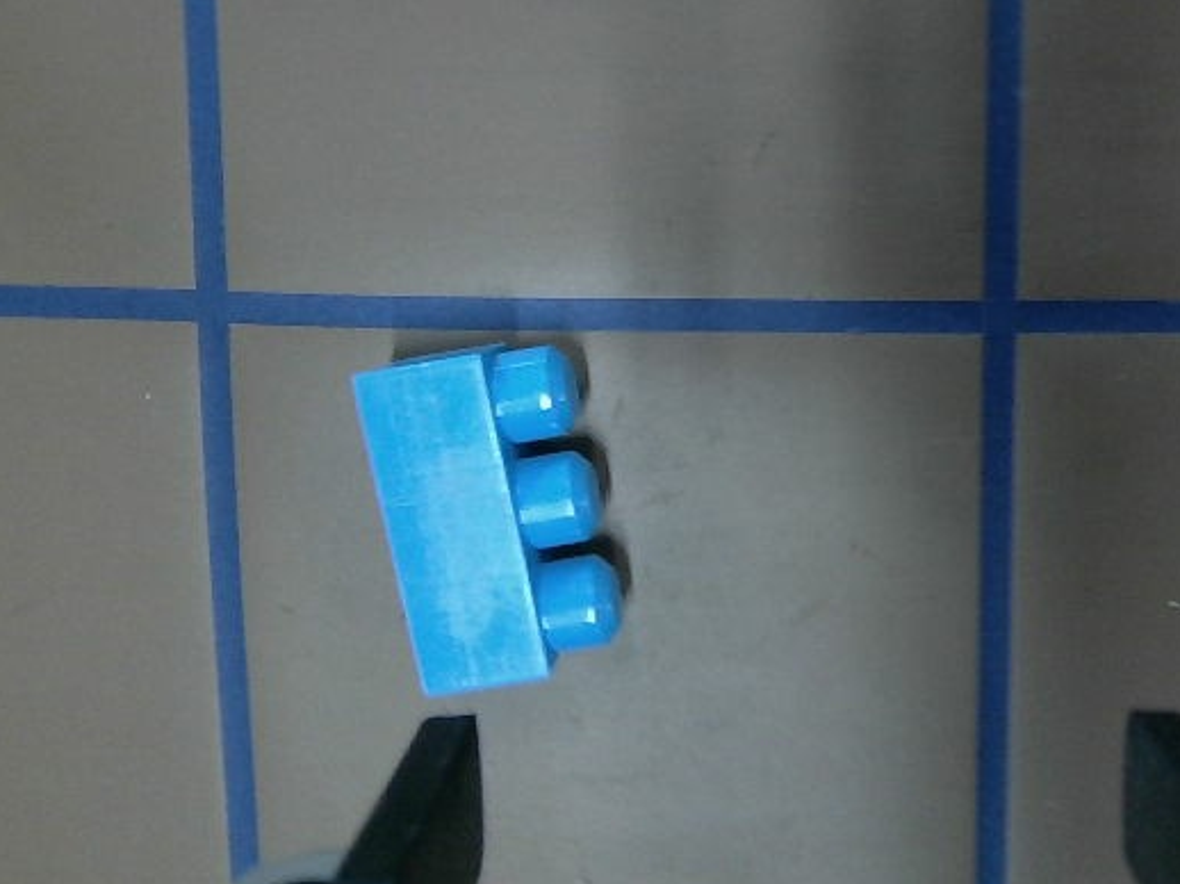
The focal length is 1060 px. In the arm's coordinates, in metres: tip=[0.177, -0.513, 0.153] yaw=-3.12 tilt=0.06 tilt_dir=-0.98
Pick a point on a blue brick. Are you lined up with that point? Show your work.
Blue brick: pixel (459, 529)
Spot straight below the gripper: (787, 499)
Offset right in the image ≈ -0.092 m
Offset up in the image ≈ 0.000 m
Image right, in the arm's axes = (cos(yaw), sin(yaw)) = (cos(-3.12), sin(-3.12)) = (-1.000, -0.022)
Image up, in the arm's axes = (-sin(yaw), cos(yaw)) = (0.022, -1.000)
Move = offset right × image right + offset up × image up = -0.092 × (-1.000, -0.022) + 0.000 × (0.022, -1.000) = (0.092, 0.002) m
Goal = tip + move = (0.177, -0.513) + (0.092, 0.002) = (0.269, -0.511) m
Length of the move = √(0.092² + 0.002²) = 0.092 m
Lined up (within 0.02 m)? 0.092 ≥ 0.02, so no
